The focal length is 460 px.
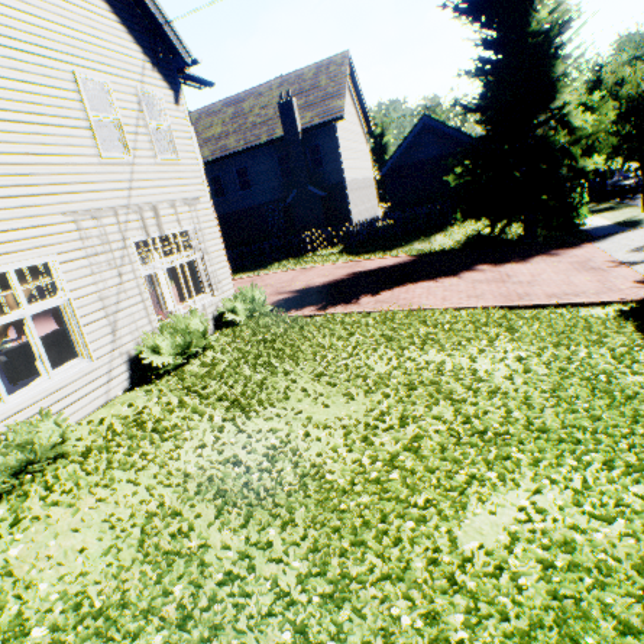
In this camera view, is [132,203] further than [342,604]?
Yes

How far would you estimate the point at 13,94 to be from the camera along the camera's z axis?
24.8 feet

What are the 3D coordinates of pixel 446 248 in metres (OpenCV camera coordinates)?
(5.95, -3.50, 24.28)

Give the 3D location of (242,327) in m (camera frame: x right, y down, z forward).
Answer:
(-1.94, 0.17, 10.92)

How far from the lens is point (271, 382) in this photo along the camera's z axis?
335 inches

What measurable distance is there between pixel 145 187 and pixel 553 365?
9200mm

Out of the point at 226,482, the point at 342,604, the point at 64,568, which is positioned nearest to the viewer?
the point at 342,604

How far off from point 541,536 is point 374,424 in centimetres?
279

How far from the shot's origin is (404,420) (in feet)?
23.6

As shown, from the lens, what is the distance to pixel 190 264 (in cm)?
1248

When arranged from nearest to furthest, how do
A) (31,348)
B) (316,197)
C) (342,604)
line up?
(342,604) < (31,348) < (316,197)

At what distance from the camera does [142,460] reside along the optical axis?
19.4 ft

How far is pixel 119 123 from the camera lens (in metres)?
10.0

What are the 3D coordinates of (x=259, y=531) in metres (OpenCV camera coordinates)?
(-0.69, 2.31, 4.84)

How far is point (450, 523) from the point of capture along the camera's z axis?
4.85 m

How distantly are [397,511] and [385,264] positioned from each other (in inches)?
679

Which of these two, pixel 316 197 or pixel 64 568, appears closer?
pixel 64 568

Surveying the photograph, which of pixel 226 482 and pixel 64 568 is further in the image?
pixel 226 482

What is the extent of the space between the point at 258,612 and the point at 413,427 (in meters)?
3.74

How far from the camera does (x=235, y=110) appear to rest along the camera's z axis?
3378 cm

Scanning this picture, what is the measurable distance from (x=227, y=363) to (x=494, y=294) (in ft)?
28.7

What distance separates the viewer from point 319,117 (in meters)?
29.4

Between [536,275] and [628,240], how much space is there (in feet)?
18.7
